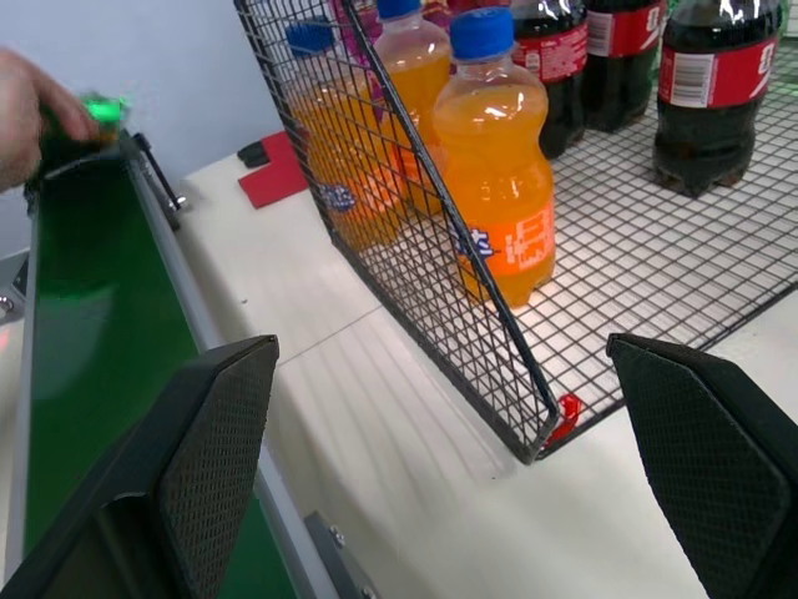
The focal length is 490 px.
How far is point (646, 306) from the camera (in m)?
0.275
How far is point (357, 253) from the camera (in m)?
0.365
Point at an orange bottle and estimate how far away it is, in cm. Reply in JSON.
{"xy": [491, 106], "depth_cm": 22.4}
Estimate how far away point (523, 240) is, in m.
0.262
